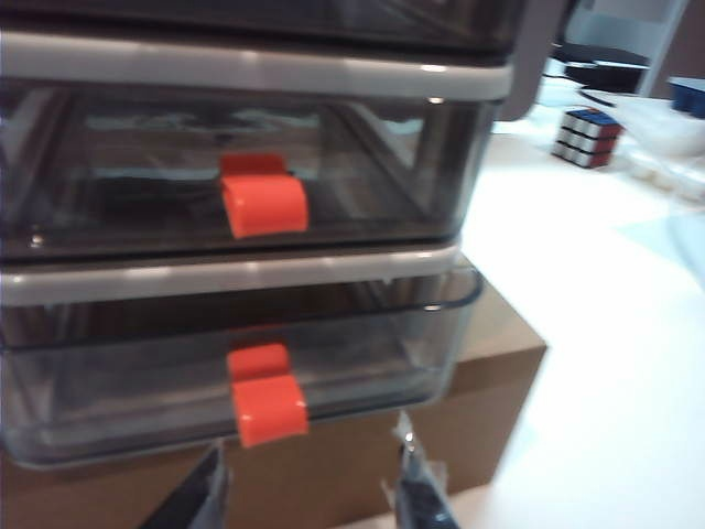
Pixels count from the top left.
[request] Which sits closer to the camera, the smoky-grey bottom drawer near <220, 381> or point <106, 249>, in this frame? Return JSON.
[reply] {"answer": "point <106, 249>"}
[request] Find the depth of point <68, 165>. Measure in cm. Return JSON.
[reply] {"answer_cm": 10.9}
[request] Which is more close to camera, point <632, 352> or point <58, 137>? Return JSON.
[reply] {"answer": "point <58, 137>"}
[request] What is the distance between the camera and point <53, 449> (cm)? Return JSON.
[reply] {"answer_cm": 13.6}
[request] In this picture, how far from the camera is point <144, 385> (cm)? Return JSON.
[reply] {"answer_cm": 13.8}
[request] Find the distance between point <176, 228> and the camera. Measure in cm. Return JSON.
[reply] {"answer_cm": 12.5}
